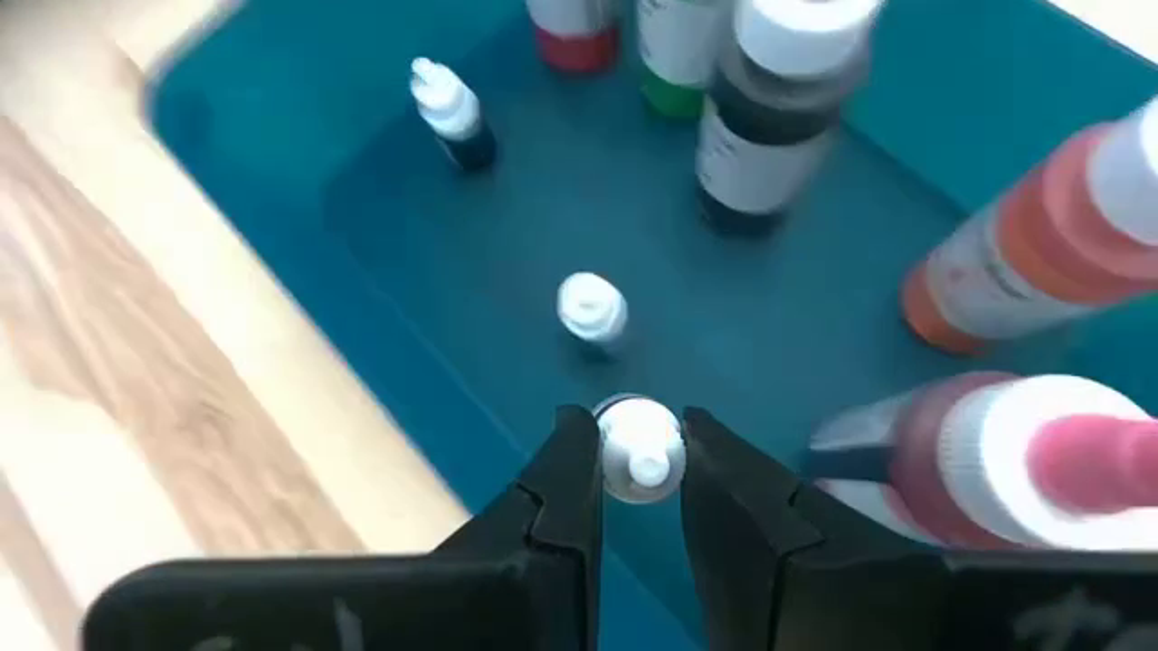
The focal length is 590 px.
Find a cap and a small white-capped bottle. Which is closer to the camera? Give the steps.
Cap: pixel (802, 37), depth ≈ 11.5 cm
Small white-capped bottle: pixel (447, 100), depth ≈ 18.6 cm
Compare the depths: 11.5 < 18.6
Closer to the camera: cap
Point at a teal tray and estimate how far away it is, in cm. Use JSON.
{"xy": [420, 254], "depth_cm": 22.0}
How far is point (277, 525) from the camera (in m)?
0.203
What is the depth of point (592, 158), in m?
0.221
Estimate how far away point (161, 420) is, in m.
0.219
